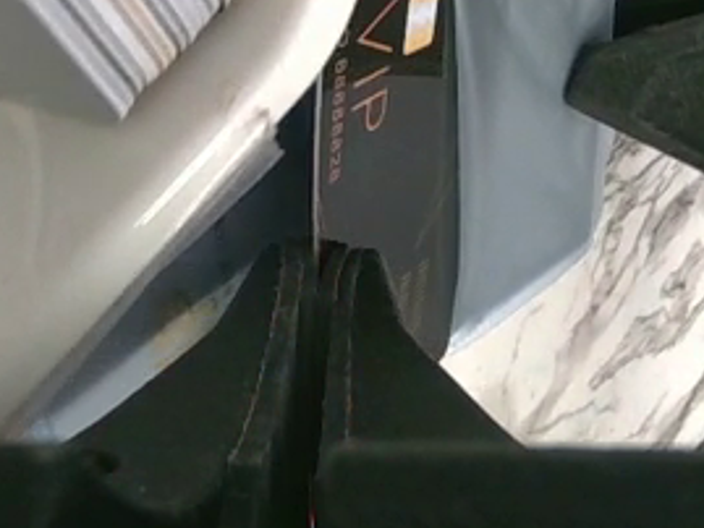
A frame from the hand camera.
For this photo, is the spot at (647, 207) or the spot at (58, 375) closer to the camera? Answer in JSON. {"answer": "spot at (58, 375)"}
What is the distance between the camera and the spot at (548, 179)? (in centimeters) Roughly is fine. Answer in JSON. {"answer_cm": 21}
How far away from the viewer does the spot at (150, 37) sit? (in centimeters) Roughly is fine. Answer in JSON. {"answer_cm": 7}
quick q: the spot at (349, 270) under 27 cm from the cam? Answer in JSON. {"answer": true}
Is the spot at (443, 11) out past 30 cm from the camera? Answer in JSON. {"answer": false}
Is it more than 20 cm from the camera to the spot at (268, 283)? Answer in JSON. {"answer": false}
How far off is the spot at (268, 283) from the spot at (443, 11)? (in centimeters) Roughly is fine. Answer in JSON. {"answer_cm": 6}
